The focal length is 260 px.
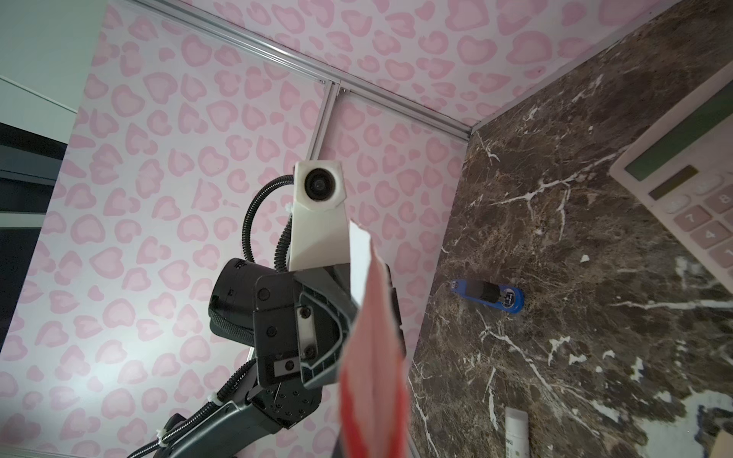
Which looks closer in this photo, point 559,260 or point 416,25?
point 559,260

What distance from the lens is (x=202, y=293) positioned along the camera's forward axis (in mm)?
661

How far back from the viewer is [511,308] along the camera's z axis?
390mm

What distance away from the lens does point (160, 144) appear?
64.5 centimetres

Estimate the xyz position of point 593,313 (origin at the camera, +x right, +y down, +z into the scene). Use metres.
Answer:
(0.258, 0.088, 0.289)

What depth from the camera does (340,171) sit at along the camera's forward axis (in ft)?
0.60

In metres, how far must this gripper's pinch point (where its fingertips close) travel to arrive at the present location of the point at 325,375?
0.05

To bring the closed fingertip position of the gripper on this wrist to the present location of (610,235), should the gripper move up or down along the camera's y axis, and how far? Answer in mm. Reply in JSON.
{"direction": "up", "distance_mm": 44}

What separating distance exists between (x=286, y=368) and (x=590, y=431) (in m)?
0.32

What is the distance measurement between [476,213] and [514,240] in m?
0.14

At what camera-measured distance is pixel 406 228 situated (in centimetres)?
74.6

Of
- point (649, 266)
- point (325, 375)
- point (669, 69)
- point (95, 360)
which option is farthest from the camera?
point (95, 360)

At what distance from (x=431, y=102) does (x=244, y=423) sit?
0.75 metres

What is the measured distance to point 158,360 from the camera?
0.64 m

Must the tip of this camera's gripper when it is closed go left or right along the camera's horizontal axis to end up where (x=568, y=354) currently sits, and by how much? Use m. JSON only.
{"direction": "right", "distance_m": 0.242}

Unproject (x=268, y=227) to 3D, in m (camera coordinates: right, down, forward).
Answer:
(-0.257, -0.006, 0.686)

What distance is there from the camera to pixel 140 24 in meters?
0.64

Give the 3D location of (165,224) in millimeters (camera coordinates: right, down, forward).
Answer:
(-504, -13, 648)

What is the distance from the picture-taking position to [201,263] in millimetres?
661

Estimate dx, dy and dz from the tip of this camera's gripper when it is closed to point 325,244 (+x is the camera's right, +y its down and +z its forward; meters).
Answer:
(-0.027, -0.040, 0.091)

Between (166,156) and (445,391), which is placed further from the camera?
(166,156)

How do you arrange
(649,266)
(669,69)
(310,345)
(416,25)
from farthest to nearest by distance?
(416,25), (669,69), (649,266), (310,345)

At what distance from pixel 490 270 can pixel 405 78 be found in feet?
1.53

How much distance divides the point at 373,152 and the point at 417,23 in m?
0.31

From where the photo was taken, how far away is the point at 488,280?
0.47 m

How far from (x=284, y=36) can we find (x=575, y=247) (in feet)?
2.36

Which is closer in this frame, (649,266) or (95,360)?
(649,266)
